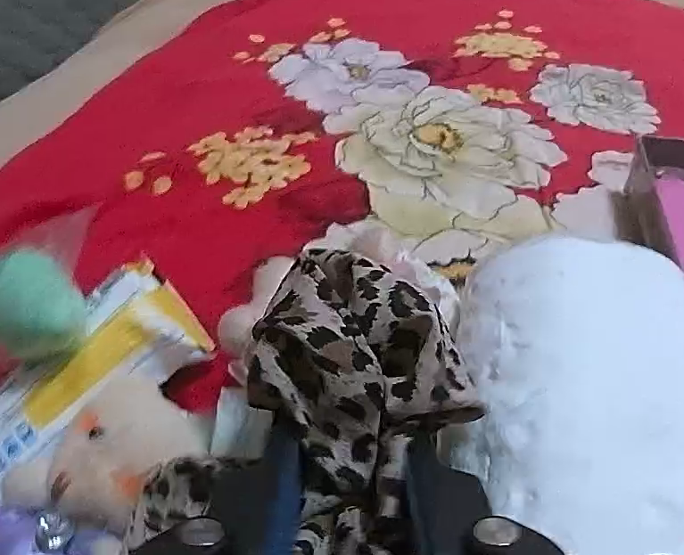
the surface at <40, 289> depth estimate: 175 millimetres
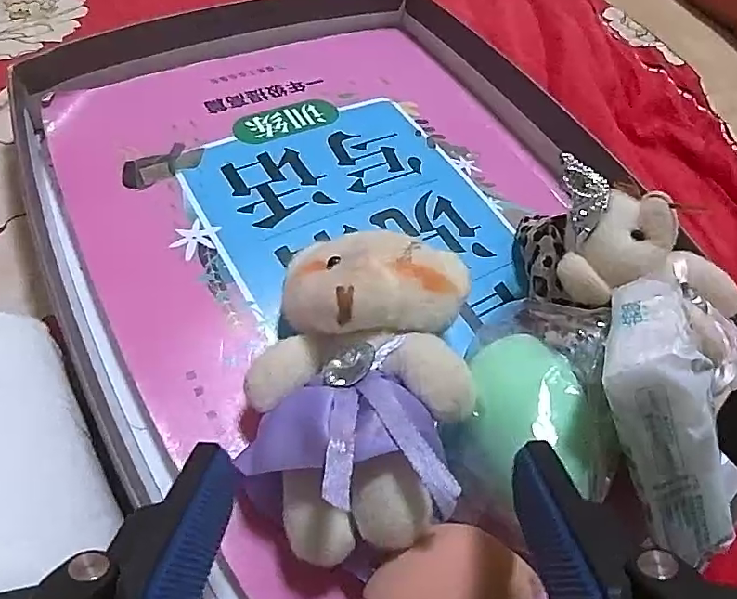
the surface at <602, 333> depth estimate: 161 millimetres
